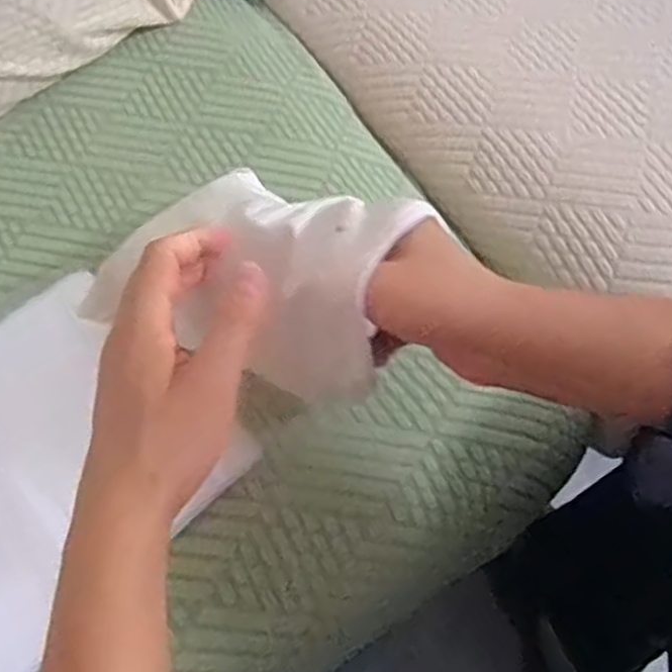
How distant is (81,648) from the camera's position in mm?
292

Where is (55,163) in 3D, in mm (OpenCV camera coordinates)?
(-239, -148, 610)

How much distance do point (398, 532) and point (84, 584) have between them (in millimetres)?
224

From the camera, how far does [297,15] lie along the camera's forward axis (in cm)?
69.4

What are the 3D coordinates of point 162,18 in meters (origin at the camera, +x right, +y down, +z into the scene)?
(-0.164, -0.302, 0.666)

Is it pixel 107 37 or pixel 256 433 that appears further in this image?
pixel 107 37

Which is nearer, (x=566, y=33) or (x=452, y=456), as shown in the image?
(x=452, y=456)

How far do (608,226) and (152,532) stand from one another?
1.309 feet

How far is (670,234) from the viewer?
534 mm

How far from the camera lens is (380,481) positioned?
0.48 meters

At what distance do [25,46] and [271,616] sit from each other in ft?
1.60

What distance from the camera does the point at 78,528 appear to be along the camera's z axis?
1.041 feet

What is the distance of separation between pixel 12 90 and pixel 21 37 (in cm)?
4.7

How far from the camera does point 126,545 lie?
0.31m

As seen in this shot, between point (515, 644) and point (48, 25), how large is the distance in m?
0.77

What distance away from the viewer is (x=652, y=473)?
1.055 ft

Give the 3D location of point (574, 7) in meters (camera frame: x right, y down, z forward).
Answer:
(0.221, -0.305, 0.649)

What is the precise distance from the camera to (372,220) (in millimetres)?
387

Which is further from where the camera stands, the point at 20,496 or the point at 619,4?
the point at 619,4

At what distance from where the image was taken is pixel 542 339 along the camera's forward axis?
340mm

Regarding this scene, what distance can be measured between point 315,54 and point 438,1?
0.413 feet
